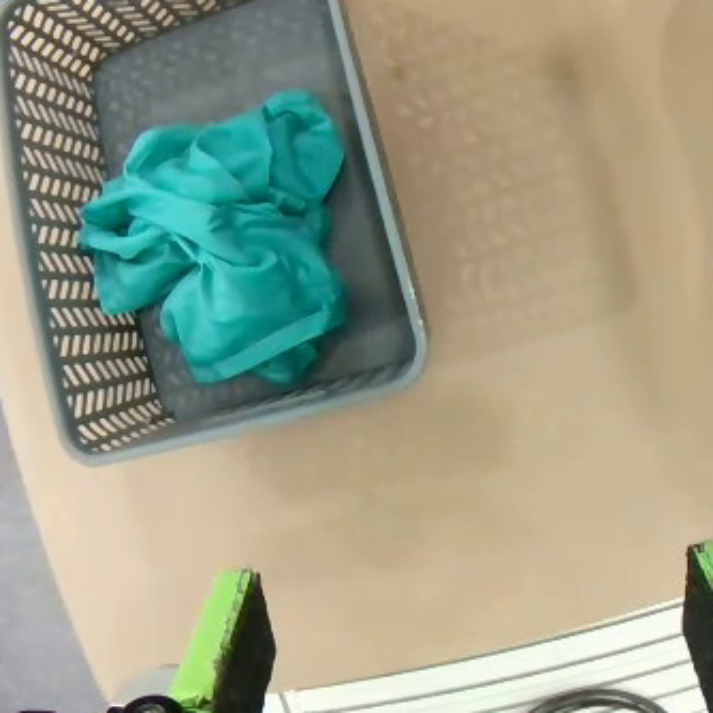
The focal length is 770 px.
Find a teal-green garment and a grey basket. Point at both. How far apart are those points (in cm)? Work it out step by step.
Teal-green garment: pixel (212, 220), depth ≈ 40.0 cm
Grey basket: pixel (212, 13), depth ≈ 52.1 cm
Offset across the image ≈ 18.0 cm
Depth offset = 52.1 - 40.0 = 12.1 cm
Total distance = sqrt(offset across the image^2 + depth offset^2) = sqrt(18.0^2 + 12.1^2) = 21.7 cm
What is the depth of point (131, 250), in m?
0.425
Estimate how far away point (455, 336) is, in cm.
51.8
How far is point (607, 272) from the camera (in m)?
0.509
